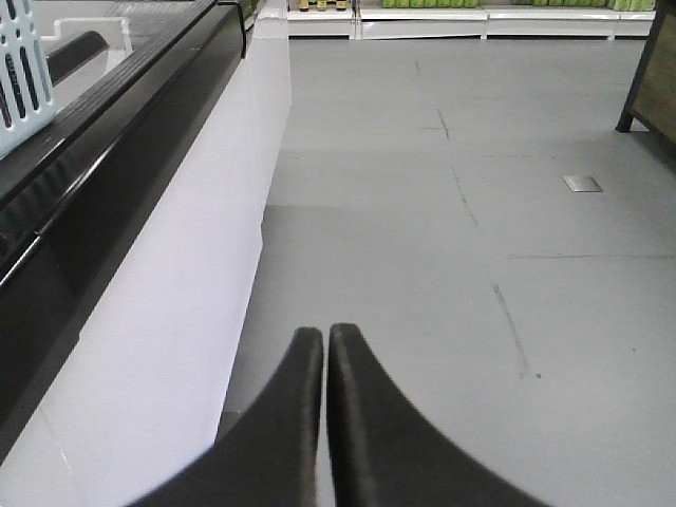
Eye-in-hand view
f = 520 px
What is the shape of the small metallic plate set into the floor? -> The plate is four-sided and appears to be roughly square.
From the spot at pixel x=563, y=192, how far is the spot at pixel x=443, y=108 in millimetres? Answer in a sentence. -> The real-world distance between the spot at pixel x=563, y=192 and the spot at pixel x=443, y=108 is approximately 897 millimeters.
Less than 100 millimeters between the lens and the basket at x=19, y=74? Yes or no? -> no
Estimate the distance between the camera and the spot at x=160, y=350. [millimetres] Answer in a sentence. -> Relative to the camera, the spot at x=160, y=350 sits at a depth of 513 millimeters.
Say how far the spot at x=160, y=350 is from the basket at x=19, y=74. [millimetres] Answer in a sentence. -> Taking depth into account, the spot at x=160, y=350 and the basket at x=19, y=74 are 275 millimeters apart.
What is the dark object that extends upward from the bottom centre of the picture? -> The gripper's fingers
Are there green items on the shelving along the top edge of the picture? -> Yes, there are green items on the shelving along the top edge.
